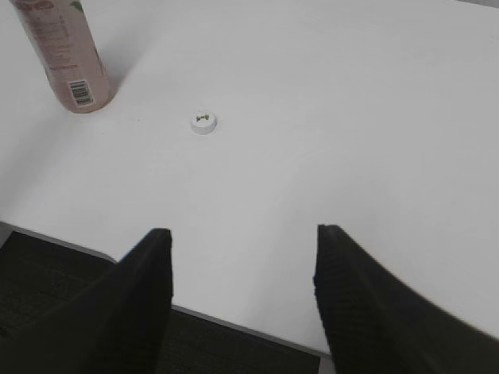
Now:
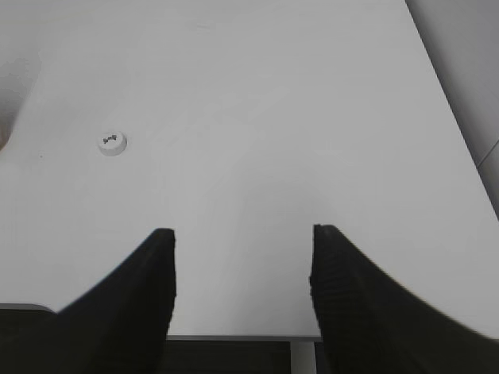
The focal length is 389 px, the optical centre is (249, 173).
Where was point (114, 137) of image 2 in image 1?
[207, 117]
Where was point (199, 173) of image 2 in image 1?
[278, 170]
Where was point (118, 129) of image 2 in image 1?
[211, 110]
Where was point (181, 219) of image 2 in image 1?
[251, 210]
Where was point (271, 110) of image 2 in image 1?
[364, 124]
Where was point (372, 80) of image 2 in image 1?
[481, 116]
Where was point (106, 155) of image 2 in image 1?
[196, 132]
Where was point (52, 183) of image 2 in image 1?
[142, 146]
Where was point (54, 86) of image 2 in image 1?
[163, 58]
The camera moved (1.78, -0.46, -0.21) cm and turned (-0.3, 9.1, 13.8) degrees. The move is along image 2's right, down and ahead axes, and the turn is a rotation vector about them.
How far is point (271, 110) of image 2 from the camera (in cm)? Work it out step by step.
In image 1: (364, 124)
Lens distortion: small
Without the rotation = (364, 124) rotated by (0.3, -9.1, -13.8) degrees = (285, 105)
Parallax in x = 285 − 271 = 14 px
Pixels from centre = 285 − 249 = 36 px
Depth = (focal length × move right − pixels from centre × move ahead) ÷ parallax = (389 × 1.78 − 36 × (-0.21)) ÷ 14 = (692.42 − (-7.56)) ÷ 14 = 699.98 ÷ 14 = 50.0 cm
